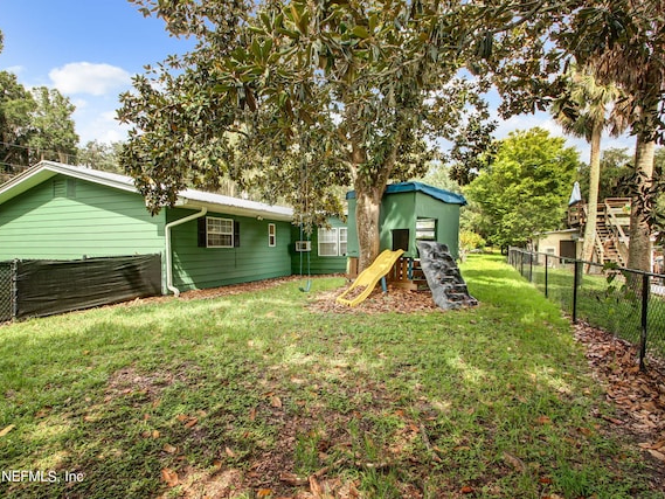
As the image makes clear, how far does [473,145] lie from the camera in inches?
346

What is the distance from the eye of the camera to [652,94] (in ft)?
10.5

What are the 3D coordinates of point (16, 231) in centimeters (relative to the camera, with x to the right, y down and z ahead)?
(-1005, -56, 1027)

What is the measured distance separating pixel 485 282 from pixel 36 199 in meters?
14.2

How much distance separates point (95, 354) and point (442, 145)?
9.71 m

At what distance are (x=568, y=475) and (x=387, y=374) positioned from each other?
67.4 inches

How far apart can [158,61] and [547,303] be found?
8.82m

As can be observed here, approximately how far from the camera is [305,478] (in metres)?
2.04

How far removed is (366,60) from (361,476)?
3.15 meters

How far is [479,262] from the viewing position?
19.1 m

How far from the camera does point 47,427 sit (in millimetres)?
2571

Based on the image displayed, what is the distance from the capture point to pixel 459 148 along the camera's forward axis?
898cm

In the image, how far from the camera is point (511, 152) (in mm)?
22956

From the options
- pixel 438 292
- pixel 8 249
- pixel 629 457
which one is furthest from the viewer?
pixel 8 249

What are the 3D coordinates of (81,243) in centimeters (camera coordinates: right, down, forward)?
(-743, -17, 956)

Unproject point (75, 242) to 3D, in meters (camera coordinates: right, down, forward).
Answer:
(-7.67, -0.21, 9.64)

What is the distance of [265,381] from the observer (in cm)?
335

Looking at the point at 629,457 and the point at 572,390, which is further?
the point at 572,390

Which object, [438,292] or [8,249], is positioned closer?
[438,292]

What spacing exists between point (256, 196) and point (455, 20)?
2786 centimetres

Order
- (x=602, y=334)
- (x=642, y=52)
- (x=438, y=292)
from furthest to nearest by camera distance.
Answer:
(x=438, y=292) > (x=602, y=334) > (x=642, y=52)

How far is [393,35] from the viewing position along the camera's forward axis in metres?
2.84

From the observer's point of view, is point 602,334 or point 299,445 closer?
point 299,445
